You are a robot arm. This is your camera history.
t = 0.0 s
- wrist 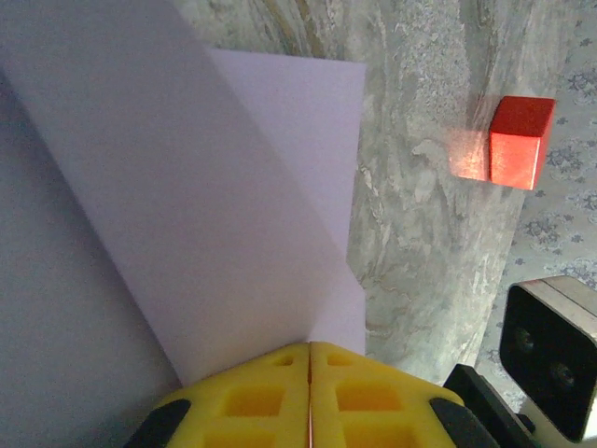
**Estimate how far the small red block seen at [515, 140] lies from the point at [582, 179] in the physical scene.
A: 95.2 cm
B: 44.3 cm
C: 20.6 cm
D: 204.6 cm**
B

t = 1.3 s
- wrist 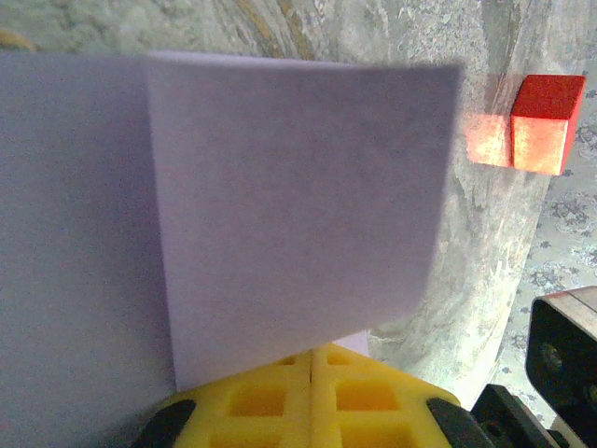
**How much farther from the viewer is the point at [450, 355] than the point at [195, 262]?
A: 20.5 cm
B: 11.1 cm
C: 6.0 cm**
A

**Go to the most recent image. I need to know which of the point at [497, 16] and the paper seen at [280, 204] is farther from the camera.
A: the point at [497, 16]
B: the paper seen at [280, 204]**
A

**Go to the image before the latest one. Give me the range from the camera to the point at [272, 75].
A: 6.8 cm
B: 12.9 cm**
A

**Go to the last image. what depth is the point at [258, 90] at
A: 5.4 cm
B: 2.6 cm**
A

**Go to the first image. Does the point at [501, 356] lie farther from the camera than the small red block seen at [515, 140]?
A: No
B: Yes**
A

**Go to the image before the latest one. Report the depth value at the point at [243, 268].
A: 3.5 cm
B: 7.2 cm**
B

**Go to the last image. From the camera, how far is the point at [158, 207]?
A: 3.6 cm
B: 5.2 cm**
B

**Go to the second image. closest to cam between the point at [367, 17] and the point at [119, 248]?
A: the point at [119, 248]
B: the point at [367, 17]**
A

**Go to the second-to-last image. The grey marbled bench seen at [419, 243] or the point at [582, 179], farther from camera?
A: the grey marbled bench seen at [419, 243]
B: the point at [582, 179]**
B

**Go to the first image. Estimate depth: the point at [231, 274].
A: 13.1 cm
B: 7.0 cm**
B

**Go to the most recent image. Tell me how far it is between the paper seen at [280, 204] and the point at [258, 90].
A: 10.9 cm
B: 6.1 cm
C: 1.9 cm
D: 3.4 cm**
C

